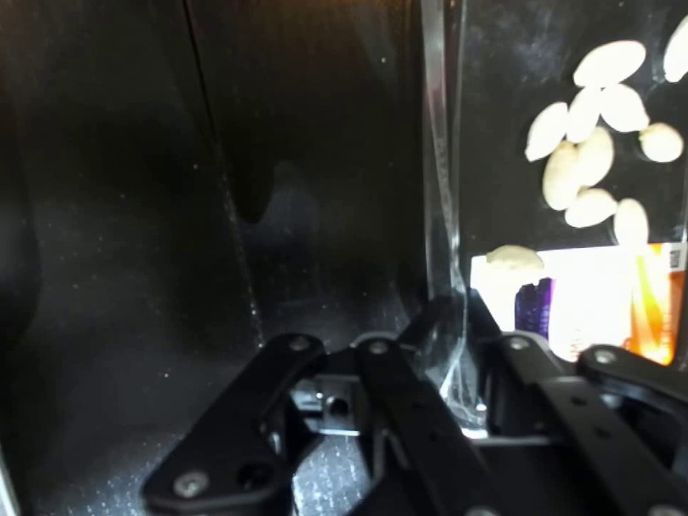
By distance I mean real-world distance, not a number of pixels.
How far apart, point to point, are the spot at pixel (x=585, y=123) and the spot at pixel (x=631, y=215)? 37 millimetres
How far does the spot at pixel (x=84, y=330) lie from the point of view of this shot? 148 millimetres
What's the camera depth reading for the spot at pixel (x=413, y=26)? 156 millimetres
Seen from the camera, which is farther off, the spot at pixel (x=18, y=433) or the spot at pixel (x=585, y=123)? the spot at pixel (x=585, y=123)
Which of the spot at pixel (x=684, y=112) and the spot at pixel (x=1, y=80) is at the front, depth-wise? the spot at pixel (x=1, y=80)
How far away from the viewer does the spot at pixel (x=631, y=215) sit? 181 millimetres
